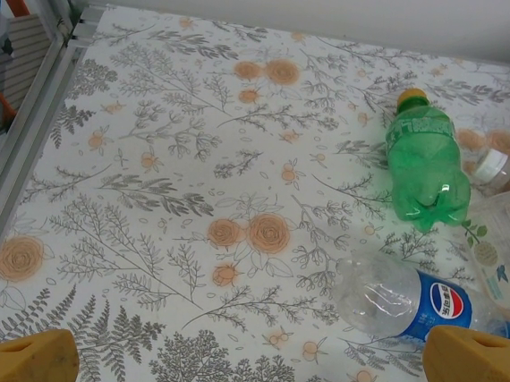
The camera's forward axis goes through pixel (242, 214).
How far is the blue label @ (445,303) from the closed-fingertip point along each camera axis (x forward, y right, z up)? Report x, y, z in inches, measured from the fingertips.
(6.1, 5.6, -1.1)

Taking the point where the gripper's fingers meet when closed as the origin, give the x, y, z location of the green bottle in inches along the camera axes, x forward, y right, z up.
(7.6, 6.0, 2.2)

